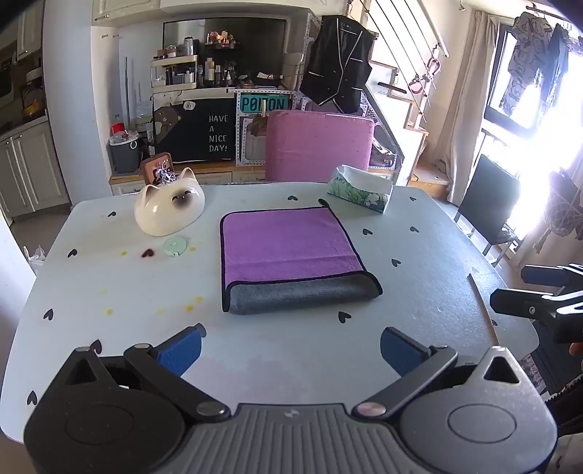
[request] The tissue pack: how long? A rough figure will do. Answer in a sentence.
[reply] My estimate is 17 cm.
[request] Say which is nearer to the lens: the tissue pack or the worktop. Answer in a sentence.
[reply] The worktop is nearer the lens.
